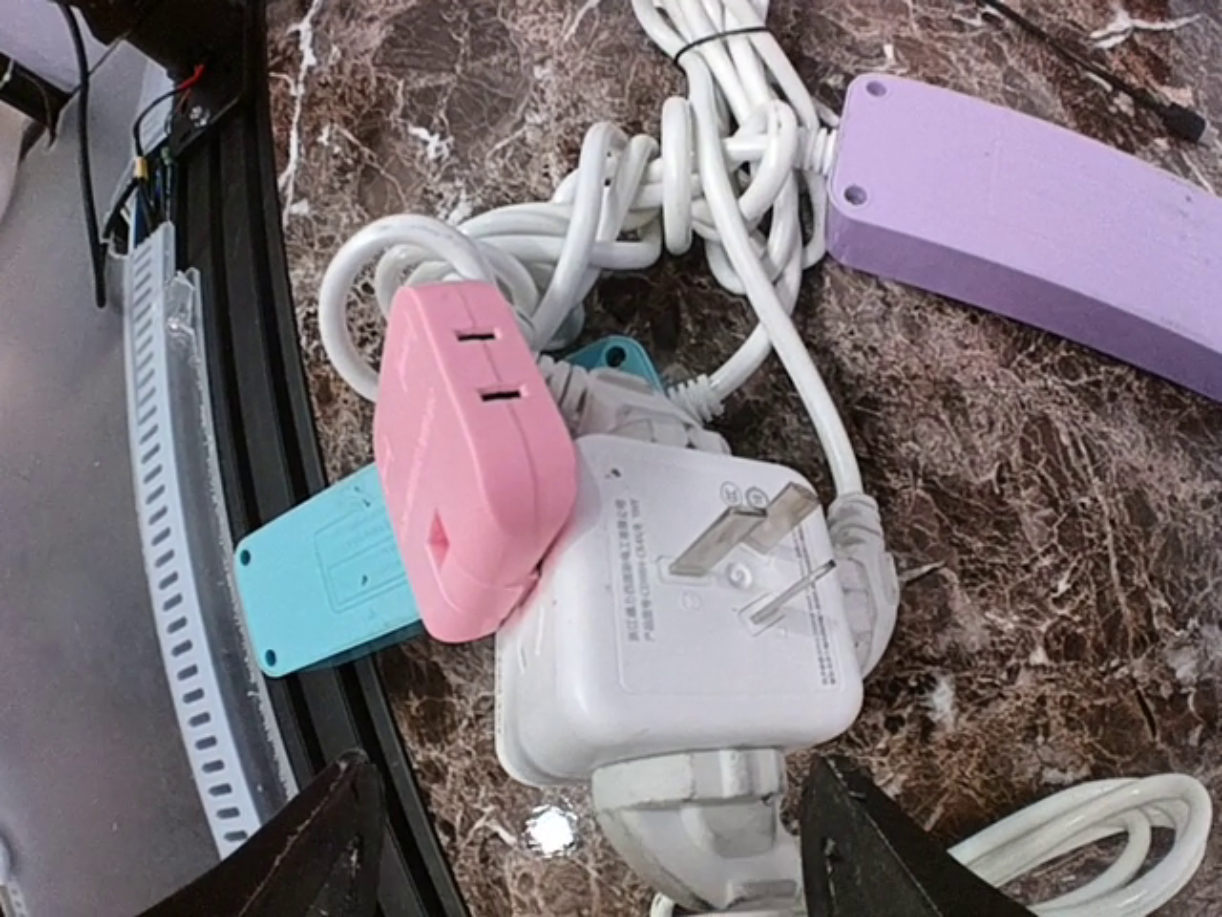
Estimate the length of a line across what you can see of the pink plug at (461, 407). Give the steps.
True size ~ 5.8 cm
Edge pixels: (426, 284), (517, 604)
Size in the image = sqrt((517 - 426)**2 + (604 - 284)**2) = 333 px
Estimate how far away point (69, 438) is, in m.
0.310
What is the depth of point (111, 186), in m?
0.351
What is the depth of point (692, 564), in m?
0.103
